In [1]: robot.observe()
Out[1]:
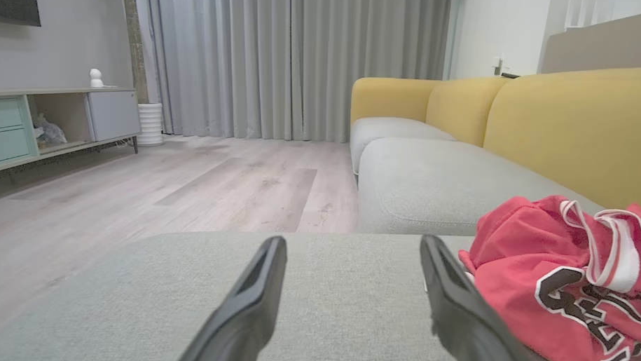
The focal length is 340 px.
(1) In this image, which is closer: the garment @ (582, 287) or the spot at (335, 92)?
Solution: That's the garment @ (582, 287).
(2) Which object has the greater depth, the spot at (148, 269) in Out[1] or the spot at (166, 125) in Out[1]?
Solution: The spot at (166, 125) in Out[1] is farther.
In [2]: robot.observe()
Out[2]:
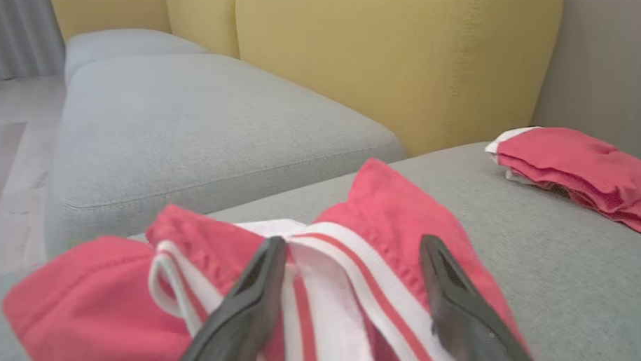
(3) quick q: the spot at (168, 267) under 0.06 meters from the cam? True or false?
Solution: false
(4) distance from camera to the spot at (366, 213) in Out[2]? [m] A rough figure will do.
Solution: 0.12 meters.
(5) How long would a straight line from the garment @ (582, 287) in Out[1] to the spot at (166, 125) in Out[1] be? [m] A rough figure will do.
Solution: About 4.20 meters.
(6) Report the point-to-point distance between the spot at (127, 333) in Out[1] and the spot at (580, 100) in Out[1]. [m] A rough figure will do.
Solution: Best guess: 1.23 meters.
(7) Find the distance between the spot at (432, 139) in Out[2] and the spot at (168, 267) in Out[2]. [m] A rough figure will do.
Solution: Best guess: 0.65 meters.
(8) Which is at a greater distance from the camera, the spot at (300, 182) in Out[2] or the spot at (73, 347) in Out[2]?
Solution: Farther: the spot at (300, 182) in Out[2]
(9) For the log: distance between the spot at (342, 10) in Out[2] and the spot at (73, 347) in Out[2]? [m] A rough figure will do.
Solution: My estimate is 0.87 meters.
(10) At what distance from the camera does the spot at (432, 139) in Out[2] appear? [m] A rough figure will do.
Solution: 0.68 meters, roughly.
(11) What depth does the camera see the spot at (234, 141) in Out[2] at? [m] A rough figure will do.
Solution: Somewhere near 0.54 meters.
